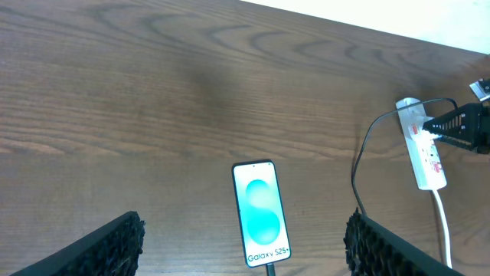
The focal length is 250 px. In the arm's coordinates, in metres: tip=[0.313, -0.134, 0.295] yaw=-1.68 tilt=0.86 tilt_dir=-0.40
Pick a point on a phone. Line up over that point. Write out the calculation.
Phone: pixel (259, 204)
Where the gripper would land: (180, 228)
Gap right in the picture ≈ 0.119 m
Gap up in the picture ≈ 0.039 m
Picture right, in the arm's axes = (cos(yaw), sin(yaw)) = (cos(-1.68), sin(-1.68)) = (-0.109, -0.994)
Picture up, in the arm's axes = (-sin(yaw), cos(yaw)) = (0.994, -0.109)
Move = gap right × picture right + gap up × picture up = 0.119 × (-0.109, -0.994) + 0.039 × (0.994, -0.109) = (0.026, -0.123) m
Target = tip + move = (0.313, -0.134) + (0.026, -0.123) = (0.339, -0.257) m
Length of the move = √(0.026² + (-0.123)²) = 0.126 m
Lined up before the move (within 0.02 m)? 0.126 ≥ 0.02, so no
